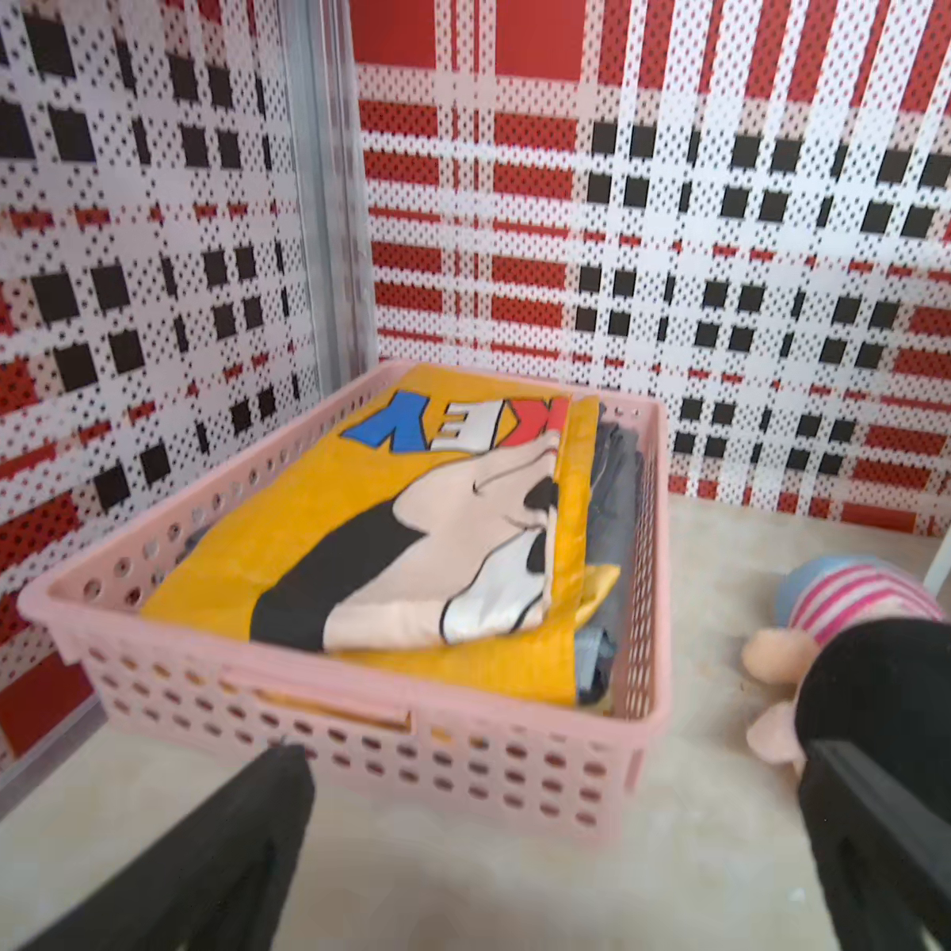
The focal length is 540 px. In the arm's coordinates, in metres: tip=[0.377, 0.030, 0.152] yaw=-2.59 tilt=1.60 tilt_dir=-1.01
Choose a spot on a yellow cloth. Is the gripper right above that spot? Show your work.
Yellow cloth: at (342, 477)
Where the gripper would land: below the picture
Gap right in the picture ~ -0.116 m
Gap up in the picture ~ 0.208 m
Picture right, in the arm's axes = (cos(yaw), sin(yaw)) = (cos(-2.59), sin(-2.59)) = (-0.852, -0.524)
Picture up, in the arm's axes = (-sin(yaw), cos(yaw)) = (0.524, -0.852)
Move = gap right * picture right + gap up * picture up = -0.116 * (-0.852, -0.524) + 0.208 * (0.524, -0.852) = (0.208, -0.116) m
Target = tip + move = (0.377, 0.030) + (0.208, -0.116) = (0.585, -0.086) m
Length of the move = sqrt(0.208**2 + (-0.116)**2) = 0.238 m
Lined up (within 0.02 m)? 0.238 >= 0.02, so no
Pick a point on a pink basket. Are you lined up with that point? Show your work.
Pink basket: at (527, 764)
Where the gripper would land: below the picture
Gap right in the picture ~ -0.002 m
Gap up in the picture ~ 0.074 m
Picture right, in the arm's axes = (cos(yaw), sin(yaw)) = (cos(-2.59), sin(-2.59)) = (-0.852, -0.524)
Picture up, in the arm's axes = (-sin(yaw), cos(yaw)) = (0.524, -0.852)
Move = gap right * picture right + gap up * picture up = -0.002 * (-0.852, -0.524) + 0.074 * (0.524, -0.852) = (0.040, -0.062) m
Target = tip + move = (0.377, 0.030) + (0.040, -0.062) = (0.417, -0.032) m
Length of the move = sqrt(0.040**2 + (-0.062)**2) = 0.074 m
Lined up (within 0.02 m)? 0.074 >= 0.02, so no
